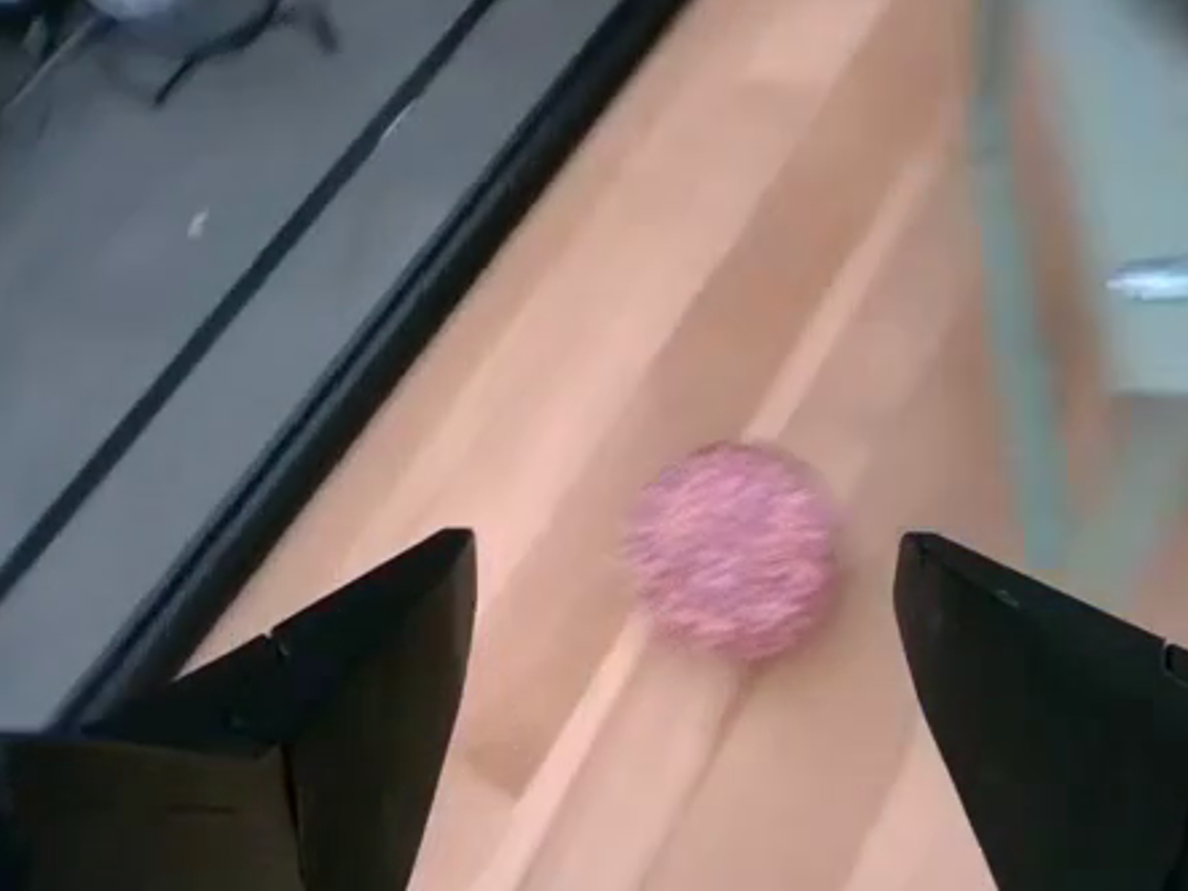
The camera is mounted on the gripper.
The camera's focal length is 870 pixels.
Quick check: width of the pink candle? Roughly is fine.
Looks like 2 in.

